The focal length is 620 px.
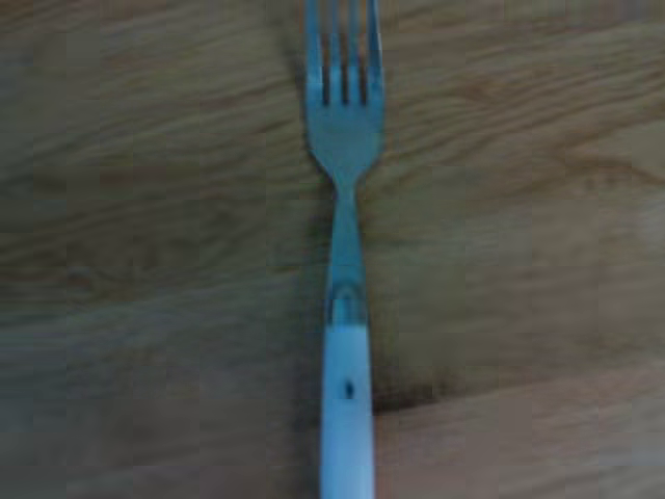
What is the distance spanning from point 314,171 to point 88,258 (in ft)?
0.273

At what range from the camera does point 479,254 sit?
0.209 m

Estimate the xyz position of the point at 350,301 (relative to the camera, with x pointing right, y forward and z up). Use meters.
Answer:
(0.003, 0.191, -0.015)

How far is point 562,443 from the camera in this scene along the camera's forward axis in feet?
0.644

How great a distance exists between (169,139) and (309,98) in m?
0.052

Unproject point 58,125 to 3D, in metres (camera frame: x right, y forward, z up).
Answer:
(-0.101, 0.226, 0.046)

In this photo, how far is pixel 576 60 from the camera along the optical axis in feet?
0.726

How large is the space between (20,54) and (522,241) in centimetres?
19.4

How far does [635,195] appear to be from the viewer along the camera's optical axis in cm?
21.1

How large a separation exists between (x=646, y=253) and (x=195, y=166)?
0.156m

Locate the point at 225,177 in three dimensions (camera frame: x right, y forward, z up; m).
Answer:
(-0.041, 0.219, 0.027)

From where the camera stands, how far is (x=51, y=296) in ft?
0.700

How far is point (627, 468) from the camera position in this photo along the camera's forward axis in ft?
0.636

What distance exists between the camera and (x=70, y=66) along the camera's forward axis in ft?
0.755

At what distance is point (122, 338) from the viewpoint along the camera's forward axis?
0.688ft

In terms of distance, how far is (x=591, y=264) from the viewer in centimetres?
20.7

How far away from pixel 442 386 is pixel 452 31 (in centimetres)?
12.5

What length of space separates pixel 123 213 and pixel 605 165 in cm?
16.7
